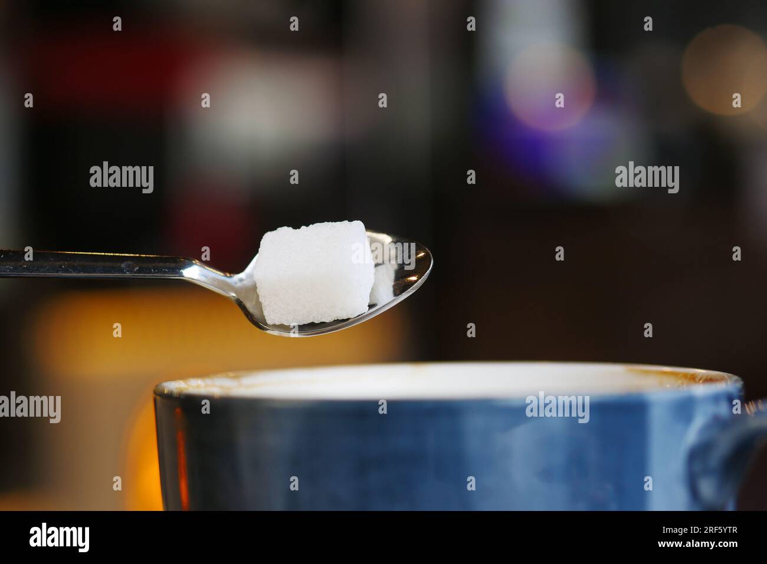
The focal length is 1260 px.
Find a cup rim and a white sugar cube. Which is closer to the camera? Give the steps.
Cup rim: pixel (659, 392), depth: about 17.5 cm
White sugar cube: pixel (314, 273), depth: about 21.6 cm
Depths: 17.5 < 21.6
Answer: cup rim
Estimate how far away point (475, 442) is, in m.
0.172
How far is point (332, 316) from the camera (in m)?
0.222
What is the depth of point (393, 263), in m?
0.235
